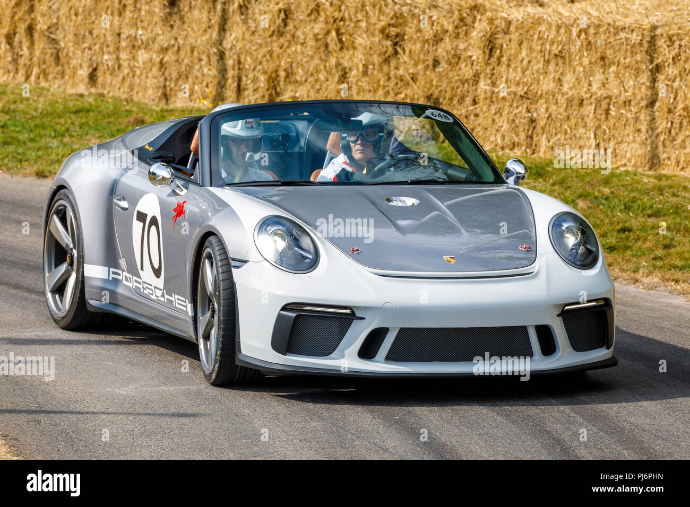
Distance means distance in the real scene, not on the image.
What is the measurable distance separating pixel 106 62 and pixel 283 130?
81.3 feet

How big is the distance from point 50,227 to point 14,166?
1395 centimetres

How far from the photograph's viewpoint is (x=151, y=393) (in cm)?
1042

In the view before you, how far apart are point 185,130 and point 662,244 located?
6.76 metres

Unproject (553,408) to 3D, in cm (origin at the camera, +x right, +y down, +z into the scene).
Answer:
(99, 73, 987)

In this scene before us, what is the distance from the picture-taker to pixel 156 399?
10180 mm

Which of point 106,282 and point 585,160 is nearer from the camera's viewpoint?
point 106,282

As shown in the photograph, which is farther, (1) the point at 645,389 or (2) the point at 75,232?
(2) the point at 75,232

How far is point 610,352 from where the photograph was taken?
1037 centimetres

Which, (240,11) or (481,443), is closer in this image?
(481,443)

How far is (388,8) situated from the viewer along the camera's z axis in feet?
98.3

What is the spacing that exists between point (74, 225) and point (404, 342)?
15.0ft

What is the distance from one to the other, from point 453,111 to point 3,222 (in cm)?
913

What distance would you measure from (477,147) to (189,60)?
21754 millimetres

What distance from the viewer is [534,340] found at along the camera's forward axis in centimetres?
987

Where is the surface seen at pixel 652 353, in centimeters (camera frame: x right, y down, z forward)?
(184, 60, 1247)

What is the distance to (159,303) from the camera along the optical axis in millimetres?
12023

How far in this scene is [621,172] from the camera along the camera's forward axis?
977 inches

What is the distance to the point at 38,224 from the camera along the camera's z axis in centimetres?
2147

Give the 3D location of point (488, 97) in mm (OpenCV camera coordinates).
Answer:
(1942, -2115, 28125)

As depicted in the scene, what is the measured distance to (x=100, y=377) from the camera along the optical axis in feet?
36.5
